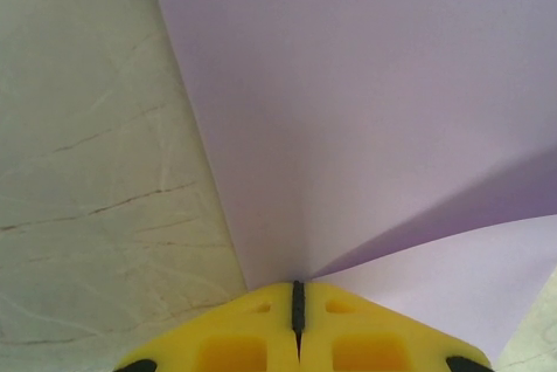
With respect to the fingers, the sheet seen at (418, 28) is located on the right.
The camera's distance to the sheet seen at (418, 28) comes out to 77mm.
In the wrist view, the vertical jog that puts the tool tip in line with the sheet seen at (418, 28) is 55mm up.
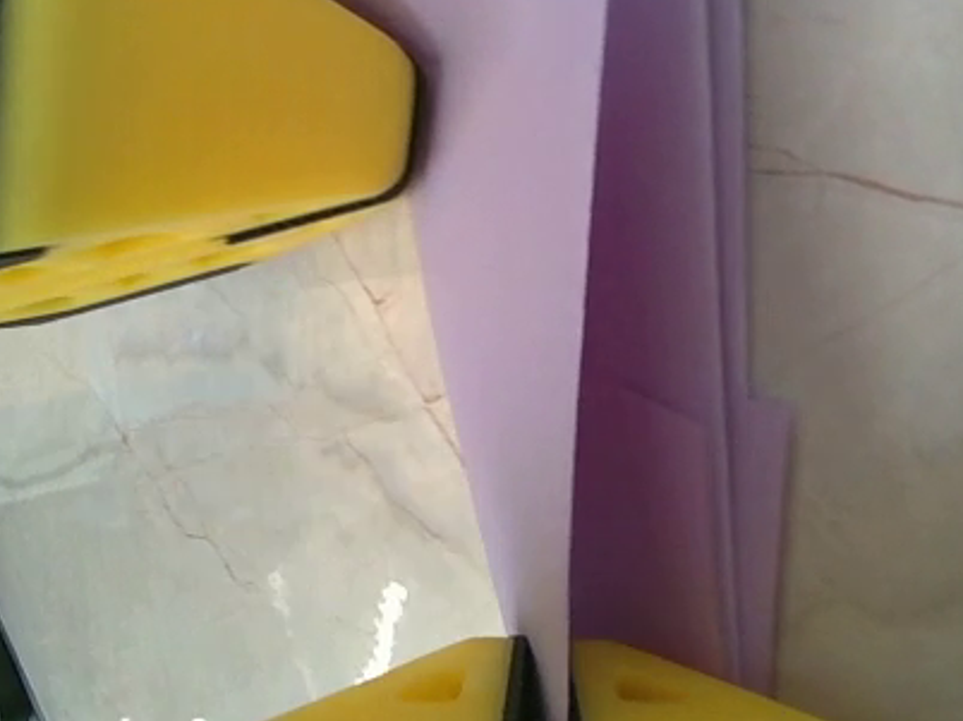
The camera's distance to the paper seen at (561, 231) comes out to 87mm.
In the wrist view, the vertical jog that puts the tool tip in line with the paper seen at (561, 231) is 42mm up.
